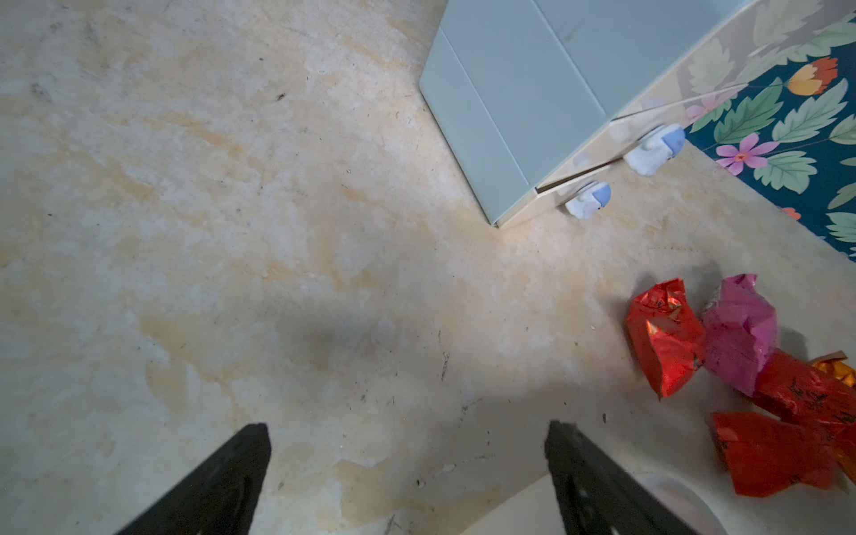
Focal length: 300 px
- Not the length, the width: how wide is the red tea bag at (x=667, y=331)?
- Approx. 5.2 cm.
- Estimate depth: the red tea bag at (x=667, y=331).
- Approx. 21.0 cm.
